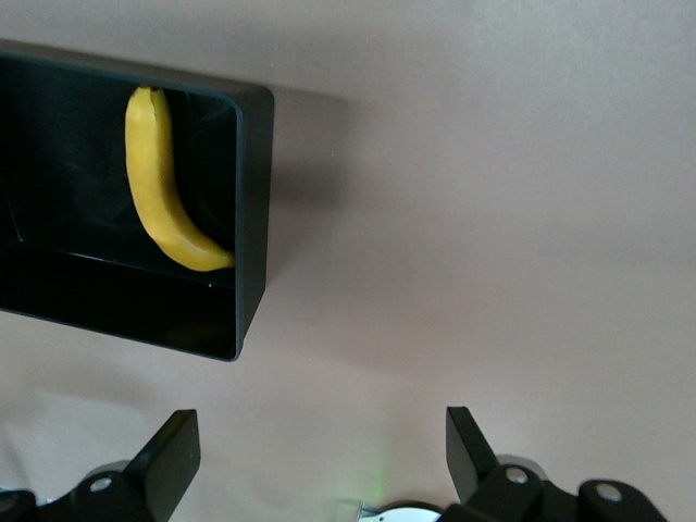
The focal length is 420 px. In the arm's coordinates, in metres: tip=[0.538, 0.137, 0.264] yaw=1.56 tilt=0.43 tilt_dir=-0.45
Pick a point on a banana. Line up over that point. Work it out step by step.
Banana: at (165, 220)
Going straight down, the gripper lands at: (389, 192)
Gap right in the image ≈ -0.211 m
Gap up in the image ≈ -0.023 m
Image right, in the arm's axes = (cos(yaw), sin(yaw)) = (cos(1.56), sin(1.56)) = (0.011, 1.000)
Image up, in the arm's axes = (-sin(yaw), cos(yaw)) = (-1.000, 0.011)
Move = gap right × image right + gap up × image up = -0.211 × (0.011, 1.000) + (-0.023) × (-1.000, 0.011) = (0.021, -0.211) m
New position = tip + move = (0.538, 0.137) + (0.021, -0.211) = (0.559, -0.074) m
Distance to move = √(0.021² + (-0.211)²) = 0.212 m
Lined up before moving (within 0.02 m)? 0.212 ≥ 0.02, so no
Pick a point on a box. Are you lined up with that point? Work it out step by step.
Box: at (81, 263)
Going straight down, the gripper lands at: (389, 192)
Gap right in the image ≈ -0.350 m
Gap up in the image ≈ -0.096 m
Image right, in the arm's axes = (cos(yaw), sin(yaw)) = (cos(1.56), sin(1.56)) = (0.011, 1.000)
Image up, in the arm's axes = (-sin(yaw), cos(yaw)) = (-1.000, 0.011)
Move = gap right × image right + gap up × image up = -0.350 × (0.011, 1.000) + (-0.096) × (-1.000, 0.011) = (0.092, -0.351) m
New position = tip + move = (0.538, 0.137) + (0.092, -0.351) = (0.630, -0.214) m
Distance to move = √(0.092² + (-0.351)²) = 0.363 m
Lined up (within 0.02 m)? 0.363 ≥ 0.02, so no
